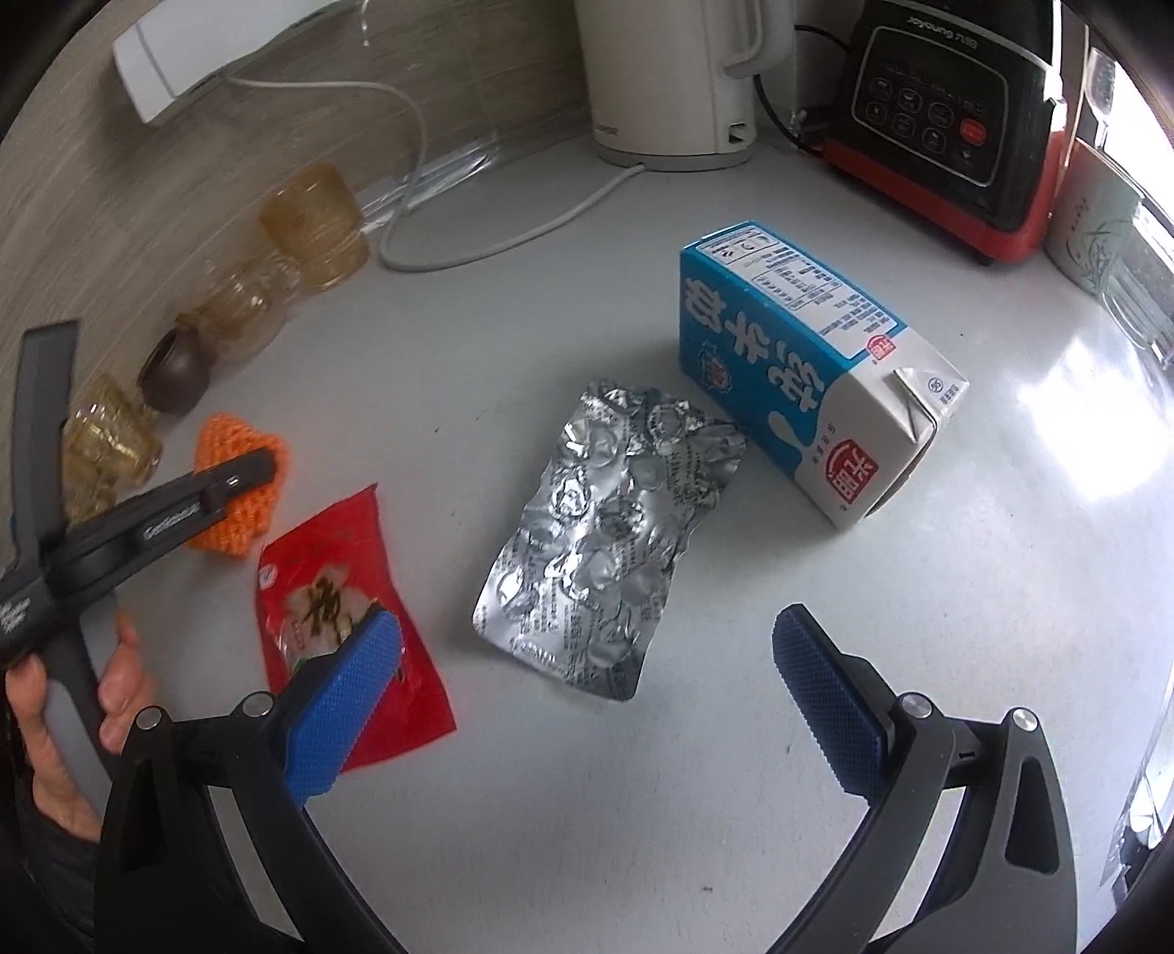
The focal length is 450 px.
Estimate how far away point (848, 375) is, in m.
0.109
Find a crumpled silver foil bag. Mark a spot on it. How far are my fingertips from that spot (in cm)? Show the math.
Where the fingertips would meet: pixel (589, 607), depth: about 12.9 cm
Crumpled silver foil bag: pixel (610, 536), depth: about 16.6 cm
Ahead = object depth - fingertip depth = 16.6 - 12.9 = 3.7 cm
Right of the fingertips: about 0.8 cm
Down from the fingertips: about -1.6 cm
Straight-line distance = sqrt(ahead^2 + right^2 + down^2) = sqrt(3.7^2 + 0.8^2 + (-1.6)^2) = 4.1 cm
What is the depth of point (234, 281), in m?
0.240
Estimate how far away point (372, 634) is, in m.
0.093
